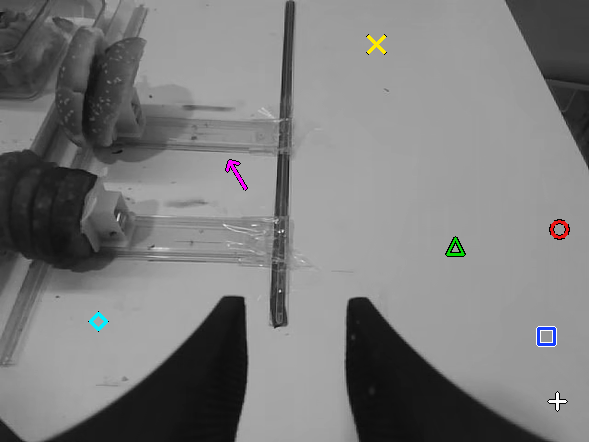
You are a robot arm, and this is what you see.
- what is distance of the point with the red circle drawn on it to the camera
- 355 millimeters
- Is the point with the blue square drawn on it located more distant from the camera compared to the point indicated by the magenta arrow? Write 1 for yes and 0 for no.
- 0
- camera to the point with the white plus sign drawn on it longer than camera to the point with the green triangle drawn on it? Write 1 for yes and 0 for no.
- 0
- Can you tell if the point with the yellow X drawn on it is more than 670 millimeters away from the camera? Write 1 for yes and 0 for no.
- 0
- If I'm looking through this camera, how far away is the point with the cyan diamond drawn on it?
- 294 millimeters
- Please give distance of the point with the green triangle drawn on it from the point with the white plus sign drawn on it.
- 117 millimeters
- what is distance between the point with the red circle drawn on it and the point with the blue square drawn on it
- 95 millimeters
